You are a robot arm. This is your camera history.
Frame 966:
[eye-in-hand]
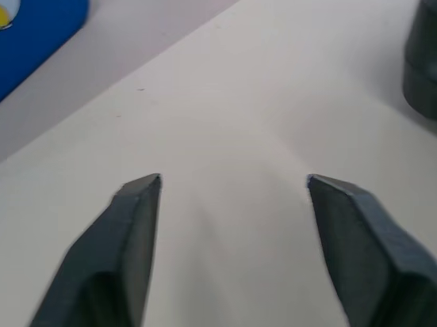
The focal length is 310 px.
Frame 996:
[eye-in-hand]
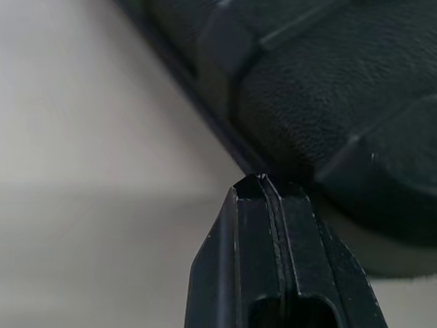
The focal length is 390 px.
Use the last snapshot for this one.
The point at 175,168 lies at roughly 12.6 centimetres from the camera.
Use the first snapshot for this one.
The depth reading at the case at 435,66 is 13.9 centimetres.
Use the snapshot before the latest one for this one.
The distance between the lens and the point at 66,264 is 6.4 centimetres.
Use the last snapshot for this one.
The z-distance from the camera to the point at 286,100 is 8.1 centimetres.
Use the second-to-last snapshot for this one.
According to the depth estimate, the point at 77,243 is 6.5 centimetres from the camera.
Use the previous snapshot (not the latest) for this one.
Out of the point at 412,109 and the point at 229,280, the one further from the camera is the point at 412,109.
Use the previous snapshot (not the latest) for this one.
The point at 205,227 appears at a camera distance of 13.5 centimetres.
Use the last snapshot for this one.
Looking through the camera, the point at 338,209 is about 7.6 centimetres away.
